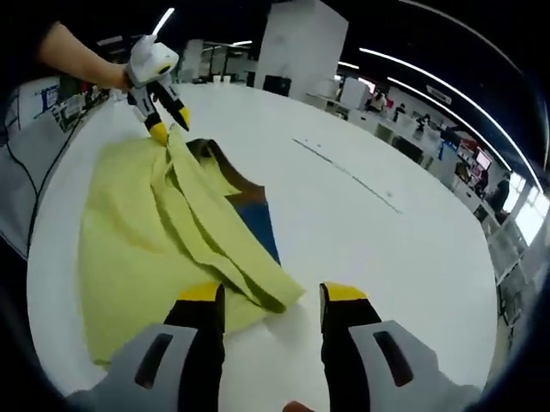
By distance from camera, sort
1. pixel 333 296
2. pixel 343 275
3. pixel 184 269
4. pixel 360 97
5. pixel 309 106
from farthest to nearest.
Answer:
1. pixel 360 97
2. pixel 309 106
3. pixel 343 275
4. pixel 184 269
5. pixel 333 296

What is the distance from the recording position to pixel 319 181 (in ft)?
0.948

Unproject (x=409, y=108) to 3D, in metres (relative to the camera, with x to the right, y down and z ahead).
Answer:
(5.131, -3.645, 4.628)

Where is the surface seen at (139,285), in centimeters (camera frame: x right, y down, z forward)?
(-10.8, 6.5, 10.8)

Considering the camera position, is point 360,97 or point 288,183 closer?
point 288,183

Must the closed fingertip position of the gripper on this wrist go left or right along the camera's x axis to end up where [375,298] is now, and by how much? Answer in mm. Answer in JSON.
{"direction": "right", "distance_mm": 93}

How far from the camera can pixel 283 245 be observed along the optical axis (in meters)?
0.178

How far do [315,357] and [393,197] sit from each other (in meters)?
0.322

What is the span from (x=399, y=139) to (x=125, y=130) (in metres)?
3.174

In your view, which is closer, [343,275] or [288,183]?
[343,275]

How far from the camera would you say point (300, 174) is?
11.50 inches

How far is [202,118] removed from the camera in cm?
44.2

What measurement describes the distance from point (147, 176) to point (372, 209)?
32.6 centimetres

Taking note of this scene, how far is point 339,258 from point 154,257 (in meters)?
0.180

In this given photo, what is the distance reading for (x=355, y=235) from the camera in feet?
0.682

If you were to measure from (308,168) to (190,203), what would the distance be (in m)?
0.219

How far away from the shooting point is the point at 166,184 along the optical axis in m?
0.173

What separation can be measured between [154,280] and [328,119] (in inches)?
33.39

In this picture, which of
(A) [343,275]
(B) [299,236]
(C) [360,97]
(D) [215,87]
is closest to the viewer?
(A) [343,275]

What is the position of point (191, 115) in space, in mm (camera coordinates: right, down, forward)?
(-244, -271, 459)

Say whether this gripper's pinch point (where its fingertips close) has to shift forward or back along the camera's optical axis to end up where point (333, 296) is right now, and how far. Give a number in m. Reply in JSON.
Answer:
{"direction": "back", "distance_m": 0.039}

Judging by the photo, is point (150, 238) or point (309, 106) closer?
point (150, 238)

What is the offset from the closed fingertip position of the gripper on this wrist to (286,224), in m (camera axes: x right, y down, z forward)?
(0.004, -0.034, 0.074)

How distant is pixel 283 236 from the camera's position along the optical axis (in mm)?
188

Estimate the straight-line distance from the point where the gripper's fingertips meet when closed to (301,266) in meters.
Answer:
0.039

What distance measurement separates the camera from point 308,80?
7.869ft

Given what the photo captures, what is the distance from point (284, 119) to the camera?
0.552 meters
